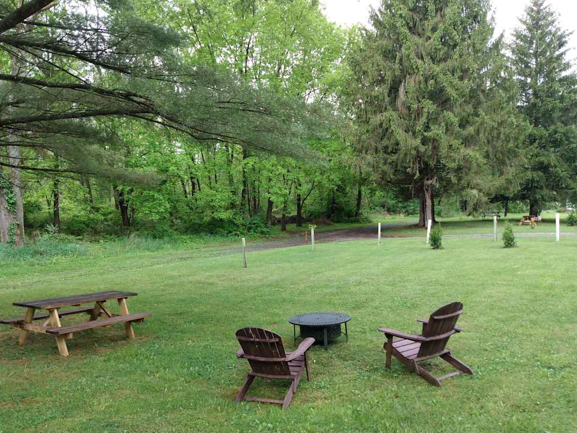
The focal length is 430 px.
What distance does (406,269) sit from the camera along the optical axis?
40.4 ft

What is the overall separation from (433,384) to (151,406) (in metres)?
2.83

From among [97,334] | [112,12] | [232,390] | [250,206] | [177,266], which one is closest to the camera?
[232,390]

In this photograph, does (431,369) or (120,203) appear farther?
(120,203)

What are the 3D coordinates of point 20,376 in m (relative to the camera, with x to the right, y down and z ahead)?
(-3.17, 1.90, 5.08)

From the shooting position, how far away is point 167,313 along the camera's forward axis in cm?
812

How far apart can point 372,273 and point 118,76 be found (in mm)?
8243

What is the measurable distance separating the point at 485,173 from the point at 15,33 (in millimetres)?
27344

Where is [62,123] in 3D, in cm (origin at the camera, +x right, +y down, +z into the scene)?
(-371, -153, 705)

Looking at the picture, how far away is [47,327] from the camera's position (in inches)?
240

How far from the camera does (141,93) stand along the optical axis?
5.72 metres

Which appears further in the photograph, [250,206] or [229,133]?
[250,206]

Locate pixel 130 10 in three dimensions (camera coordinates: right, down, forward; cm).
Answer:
(-214, -279, 584)

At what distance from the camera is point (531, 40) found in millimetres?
33394

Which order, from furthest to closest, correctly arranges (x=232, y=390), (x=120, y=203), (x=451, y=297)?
1. (x=120, y=203)
2. (x=451, y=297)
3. (x=232, y=390)

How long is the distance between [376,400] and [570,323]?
13.4 feet

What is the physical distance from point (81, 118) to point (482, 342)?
22.7 ft

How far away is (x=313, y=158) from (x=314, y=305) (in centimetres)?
304

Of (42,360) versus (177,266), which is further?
(177,266)

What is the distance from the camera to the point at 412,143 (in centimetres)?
2626

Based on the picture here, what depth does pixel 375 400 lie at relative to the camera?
414 centimetres

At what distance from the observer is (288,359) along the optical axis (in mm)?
4143

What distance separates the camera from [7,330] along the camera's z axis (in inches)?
285
